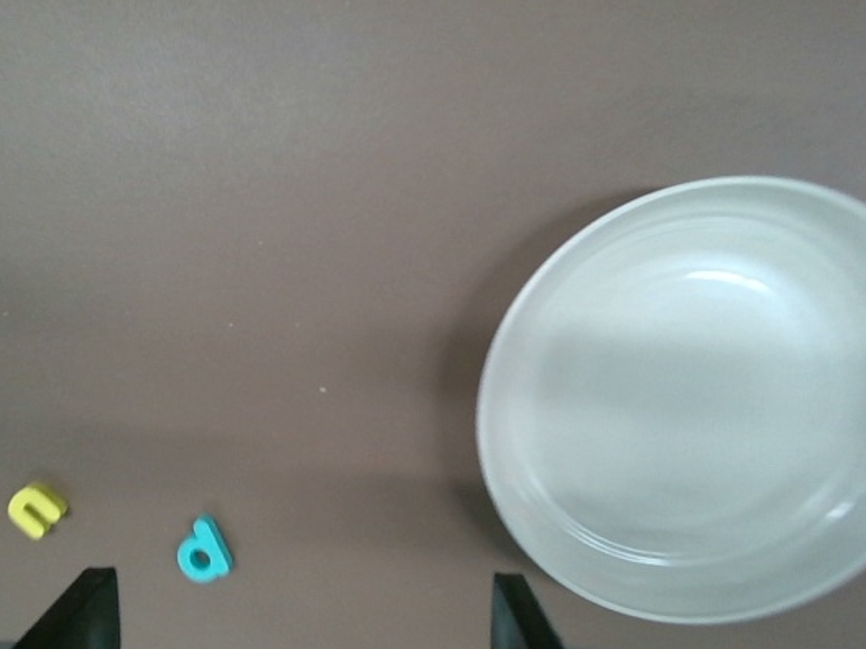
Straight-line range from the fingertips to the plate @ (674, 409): 20.6 cm.
